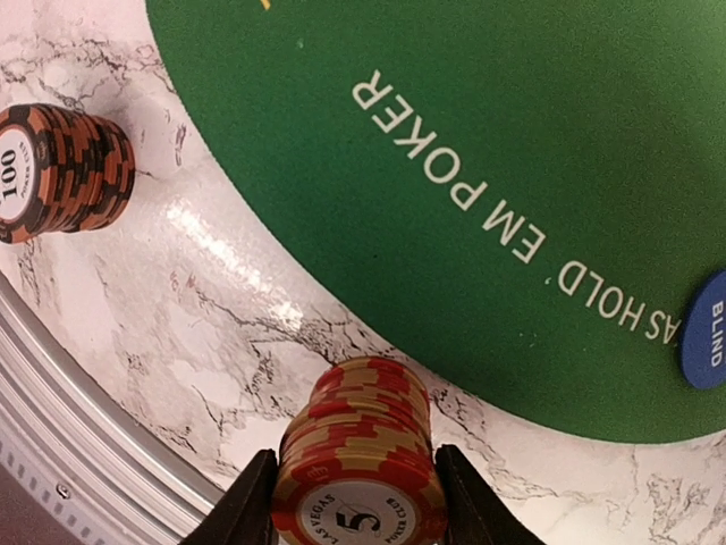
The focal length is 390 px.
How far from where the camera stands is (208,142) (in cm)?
10.8

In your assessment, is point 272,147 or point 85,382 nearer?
point 272,147

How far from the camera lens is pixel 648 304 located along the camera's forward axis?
0.353 feet

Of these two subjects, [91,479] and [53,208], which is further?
[91,479]

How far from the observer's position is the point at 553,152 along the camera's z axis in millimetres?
101

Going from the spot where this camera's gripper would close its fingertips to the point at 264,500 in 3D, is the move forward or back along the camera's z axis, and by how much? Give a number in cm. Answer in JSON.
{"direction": "back", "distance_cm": 1.7}

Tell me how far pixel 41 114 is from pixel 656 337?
20.6 centimetres

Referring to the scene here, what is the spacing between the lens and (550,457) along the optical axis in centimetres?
12.4

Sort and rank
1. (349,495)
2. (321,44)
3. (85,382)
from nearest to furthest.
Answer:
(349,495), (321,44), (85,382)

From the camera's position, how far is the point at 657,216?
0.102 m

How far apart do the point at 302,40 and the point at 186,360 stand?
110 millimetres

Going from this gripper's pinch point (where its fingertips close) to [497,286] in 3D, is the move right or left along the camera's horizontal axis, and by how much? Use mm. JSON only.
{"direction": "right", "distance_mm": 41}

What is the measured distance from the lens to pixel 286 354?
0.398ft

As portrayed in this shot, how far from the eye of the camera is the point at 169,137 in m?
0.110

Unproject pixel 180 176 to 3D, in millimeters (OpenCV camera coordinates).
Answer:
(-54, -29, 112)

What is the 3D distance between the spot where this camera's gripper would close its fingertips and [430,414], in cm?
3.8

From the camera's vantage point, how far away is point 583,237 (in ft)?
0.346

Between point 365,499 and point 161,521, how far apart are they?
5.58 inches

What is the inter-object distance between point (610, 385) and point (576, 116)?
0.300ft

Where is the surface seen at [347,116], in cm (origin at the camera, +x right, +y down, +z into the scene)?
(-0.2, -4.3, 10.4)

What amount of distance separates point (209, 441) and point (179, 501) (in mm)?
46

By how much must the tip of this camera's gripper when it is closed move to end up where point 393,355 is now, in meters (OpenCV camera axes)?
(0.011, -0.025, 0.025)

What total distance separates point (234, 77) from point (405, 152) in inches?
2.19

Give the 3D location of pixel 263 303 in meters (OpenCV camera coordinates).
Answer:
(-0.028, 0.010, 0.118)

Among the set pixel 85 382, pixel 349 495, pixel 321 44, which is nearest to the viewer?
pixel 349 495

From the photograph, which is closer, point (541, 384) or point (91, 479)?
point (541, 384)

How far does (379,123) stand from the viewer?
4.07 inches
